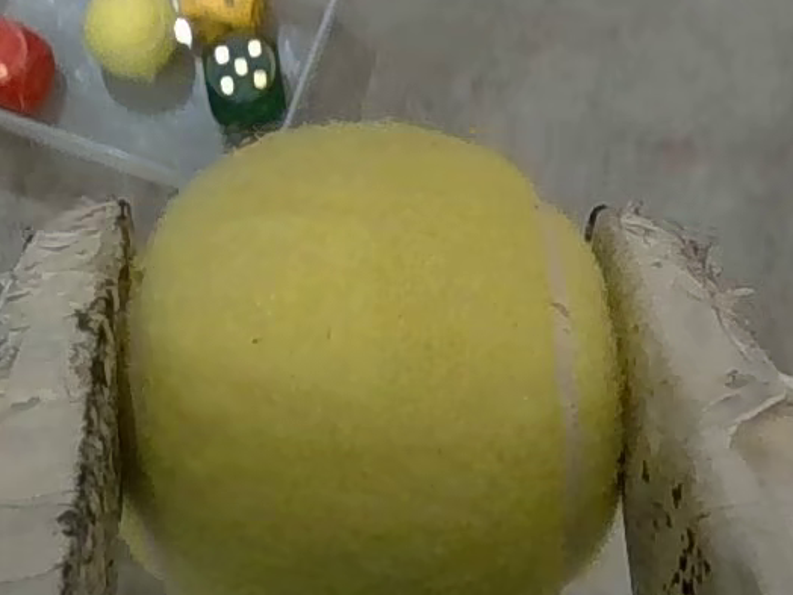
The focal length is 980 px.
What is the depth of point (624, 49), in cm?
67.8
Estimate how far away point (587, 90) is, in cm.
67.5
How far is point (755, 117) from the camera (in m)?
0.66
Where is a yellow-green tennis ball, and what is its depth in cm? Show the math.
Location: (130, 12)
Endpoints: (83, 28), (171, 28)
Span in the image = 171 − 83 = 88 px
Actual span ≈ 6.1 cm
Depth = focal length × actual span ÷ span in the image = 980 × 6.1 ÷ 88 = 67.9 cm
